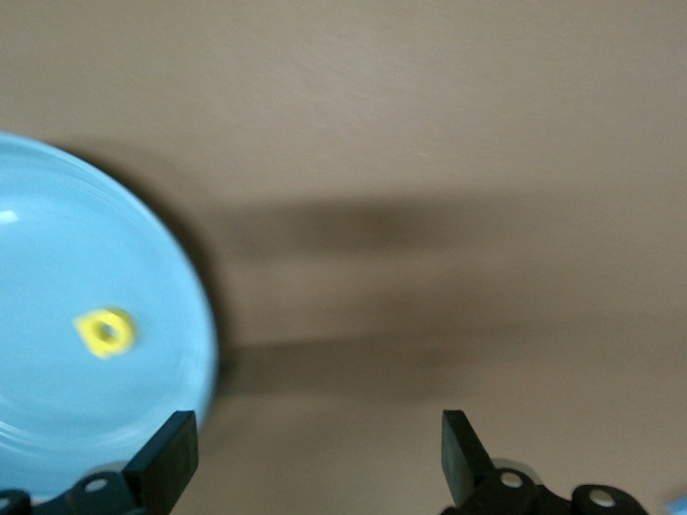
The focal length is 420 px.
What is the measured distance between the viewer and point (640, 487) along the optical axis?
9.86 inches

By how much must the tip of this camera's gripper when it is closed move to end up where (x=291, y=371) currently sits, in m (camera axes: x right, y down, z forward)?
(-0.021, 0.000, 0.070)

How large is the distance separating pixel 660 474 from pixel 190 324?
11.29 inches

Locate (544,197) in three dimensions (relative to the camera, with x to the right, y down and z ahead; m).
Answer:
(0.100, -0.032, 0.208)

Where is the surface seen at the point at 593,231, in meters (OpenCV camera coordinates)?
(0.126, -0.016, 0.212)

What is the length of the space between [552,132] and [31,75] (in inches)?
9.93

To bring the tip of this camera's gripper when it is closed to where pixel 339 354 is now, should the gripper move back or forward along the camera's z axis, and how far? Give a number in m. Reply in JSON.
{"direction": "forward", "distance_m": 0.067}

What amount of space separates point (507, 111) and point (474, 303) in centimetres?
9.8

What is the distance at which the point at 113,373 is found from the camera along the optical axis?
22.9 cm

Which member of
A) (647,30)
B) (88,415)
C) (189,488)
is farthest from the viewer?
(189,488)

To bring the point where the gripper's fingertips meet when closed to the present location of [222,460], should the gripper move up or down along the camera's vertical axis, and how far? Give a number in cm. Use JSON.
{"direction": "down", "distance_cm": 5.8}

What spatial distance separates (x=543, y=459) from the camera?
24.7 cm

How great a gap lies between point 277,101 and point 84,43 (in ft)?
0.31

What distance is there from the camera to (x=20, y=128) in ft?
0.67

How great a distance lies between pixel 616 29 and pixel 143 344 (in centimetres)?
28.0

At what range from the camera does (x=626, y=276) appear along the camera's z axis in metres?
0.22

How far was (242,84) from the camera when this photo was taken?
19.7 cm

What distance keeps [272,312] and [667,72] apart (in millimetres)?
225

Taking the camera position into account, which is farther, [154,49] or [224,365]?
[224,365]

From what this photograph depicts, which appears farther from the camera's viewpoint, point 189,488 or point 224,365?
point 189,488

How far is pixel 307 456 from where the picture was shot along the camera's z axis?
249 millimetres

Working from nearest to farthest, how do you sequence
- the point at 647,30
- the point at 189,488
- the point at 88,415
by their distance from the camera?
the point at 647,30 < the point at 88,415 < the point at 189,488

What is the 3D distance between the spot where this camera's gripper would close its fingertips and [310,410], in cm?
8.1

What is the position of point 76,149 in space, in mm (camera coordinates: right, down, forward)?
(-135, -56, 206)

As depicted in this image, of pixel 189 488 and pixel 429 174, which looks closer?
pixel 429 174

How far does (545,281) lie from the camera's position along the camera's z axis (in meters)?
0.22

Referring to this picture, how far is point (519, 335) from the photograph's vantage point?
227mm
